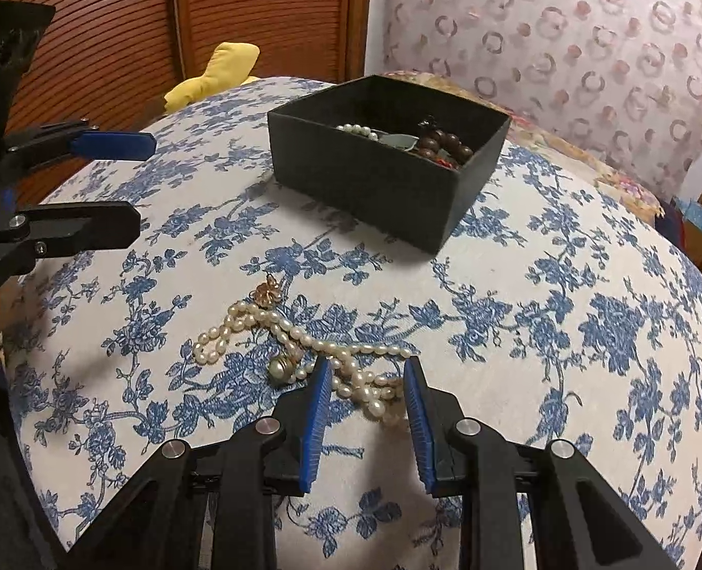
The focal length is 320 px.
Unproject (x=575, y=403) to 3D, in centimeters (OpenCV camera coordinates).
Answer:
(11.1, 5.9, 11.9)

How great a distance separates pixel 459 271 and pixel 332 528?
14.3 cm

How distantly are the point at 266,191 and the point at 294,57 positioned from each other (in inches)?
41.74

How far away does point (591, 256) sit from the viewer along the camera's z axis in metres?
0.18

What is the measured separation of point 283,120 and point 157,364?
153 mm

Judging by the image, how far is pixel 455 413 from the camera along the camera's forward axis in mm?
85

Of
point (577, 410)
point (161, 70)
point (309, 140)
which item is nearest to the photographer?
point (577, 410)

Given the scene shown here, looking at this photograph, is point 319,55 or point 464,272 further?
point 319,55

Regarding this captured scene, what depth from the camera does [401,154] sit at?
140 millimetres

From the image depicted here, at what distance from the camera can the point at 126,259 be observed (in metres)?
0.17

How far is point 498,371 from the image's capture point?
0.434ft

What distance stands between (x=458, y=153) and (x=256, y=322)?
180 millimetres

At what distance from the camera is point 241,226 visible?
0.19m

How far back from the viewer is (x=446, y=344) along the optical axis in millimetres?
141

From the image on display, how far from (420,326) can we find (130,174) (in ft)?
0.98

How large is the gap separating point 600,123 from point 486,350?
2.03 metres

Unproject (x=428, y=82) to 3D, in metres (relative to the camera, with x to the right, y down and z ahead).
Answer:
(0.320, -0.872, 1.123)

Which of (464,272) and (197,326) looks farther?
(464,272)

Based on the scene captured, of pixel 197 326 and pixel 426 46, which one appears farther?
pixel 426 46

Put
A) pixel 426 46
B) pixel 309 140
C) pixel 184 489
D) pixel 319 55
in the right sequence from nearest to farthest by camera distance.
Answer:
pixel 184 489
pixel 309 140
pixel 319 55
pixel 426 46

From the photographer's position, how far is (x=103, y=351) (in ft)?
0.43

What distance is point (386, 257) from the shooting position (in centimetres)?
17.5

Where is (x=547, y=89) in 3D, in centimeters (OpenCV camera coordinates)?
(115.2, -118.2, 133.0)
